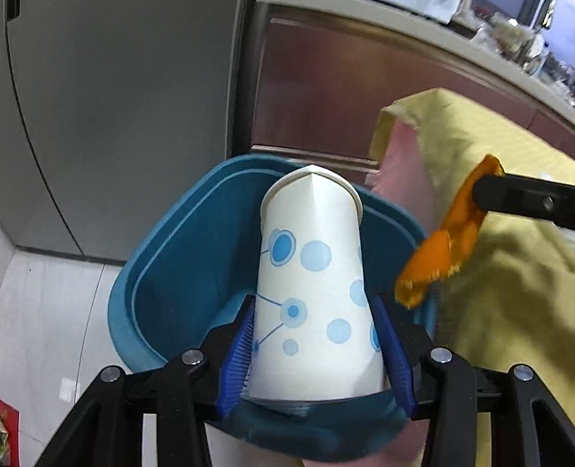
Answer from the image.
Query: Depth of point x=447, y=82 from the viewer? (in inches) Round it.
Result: About 20in.
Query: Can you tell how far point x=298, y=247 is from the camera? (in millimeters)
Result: It's about 113mm away.
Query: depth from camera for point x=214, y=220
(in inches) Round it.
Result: Around 9in.
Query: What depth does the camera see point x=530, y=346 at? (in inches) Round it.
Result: Close to 4in.
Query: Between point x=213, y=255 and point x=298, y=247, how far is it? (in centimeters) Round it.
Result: 17cm
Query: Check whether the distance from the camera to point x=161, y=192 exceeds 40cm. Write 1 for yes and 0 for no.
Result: 1
